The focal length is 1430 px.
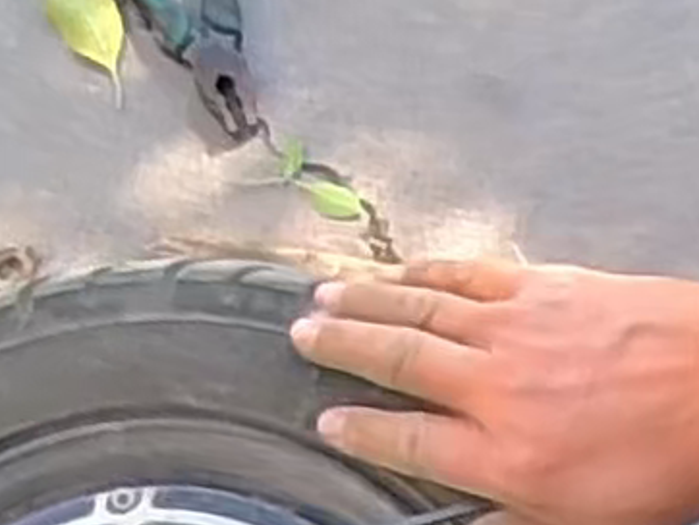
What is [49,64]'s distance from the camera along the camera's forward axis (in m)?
0.80

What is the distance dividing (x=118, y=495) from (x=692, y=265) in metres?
0.34

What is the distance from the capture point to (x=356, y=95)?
2.543 feet

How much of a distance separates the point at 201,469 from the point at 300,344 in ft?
0.20

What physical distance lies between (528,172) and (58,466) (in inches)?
12.80

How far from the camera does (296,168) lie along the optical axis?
754 millimetres

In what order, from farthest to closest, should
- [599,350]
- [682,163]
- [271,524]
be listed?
[682,163] → [271,524] → [599,350]

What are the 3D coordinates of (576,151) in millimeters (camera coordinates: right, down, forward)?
(119, -58, 744)

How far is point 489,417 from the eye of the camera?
0.44 meters

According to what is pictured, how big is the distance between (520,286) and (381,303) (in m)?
0.05

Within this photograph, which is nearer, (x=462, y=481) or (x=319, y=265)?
(x=462, y=481)

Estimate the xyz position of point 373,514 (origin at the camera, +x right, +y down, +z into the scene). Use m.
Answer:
(0.008, 0.087, 0.493)

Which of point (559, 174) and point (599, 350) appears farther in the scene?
point (559, 174)

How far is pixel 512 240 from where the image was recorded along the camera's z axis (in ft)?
2.37

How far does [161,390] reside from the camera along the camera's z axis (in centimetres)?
50.4

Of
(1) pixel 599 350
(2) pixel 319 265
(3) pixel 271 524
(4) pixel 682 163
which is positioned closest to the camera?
(1) pixel 599 350

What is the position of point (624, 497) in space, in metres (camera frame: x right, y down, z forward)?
(0.084, 0.072, 0.433)

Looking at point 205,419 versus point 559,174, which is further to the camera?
point 559,174

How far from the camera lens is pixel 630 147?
74.2cm

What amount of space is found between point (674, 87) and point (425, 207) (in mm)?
151

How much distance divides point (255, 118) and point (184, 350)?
10.98 inches

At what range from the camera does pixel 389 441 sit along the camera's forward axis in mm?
468

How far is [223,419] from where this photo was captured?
1.647ft
